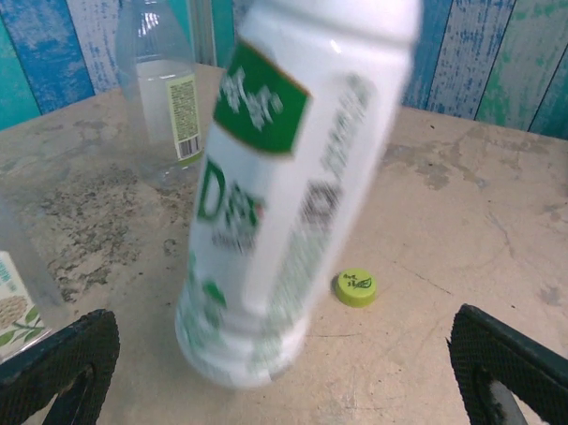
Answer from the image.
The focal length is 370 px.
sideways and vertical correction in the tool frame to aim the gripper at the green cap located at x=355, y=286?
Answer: right: 5.4 centimetres; down: 10.8 centimetres
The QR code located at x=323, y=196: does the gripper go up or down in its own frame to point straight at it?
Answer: up
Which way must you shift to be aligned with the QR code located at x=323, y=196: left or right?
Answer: right
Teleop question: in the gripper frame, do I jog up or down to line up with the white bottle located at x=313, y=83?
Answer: up
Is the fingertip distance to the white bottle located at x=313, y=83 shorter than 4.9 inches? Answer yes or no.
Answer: yes
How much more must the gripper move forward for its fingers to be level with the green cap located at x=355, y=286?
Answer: 14.4 centimetres
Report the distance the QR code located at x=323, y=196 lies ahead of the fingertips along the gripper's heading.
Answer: 3.1 centimetres
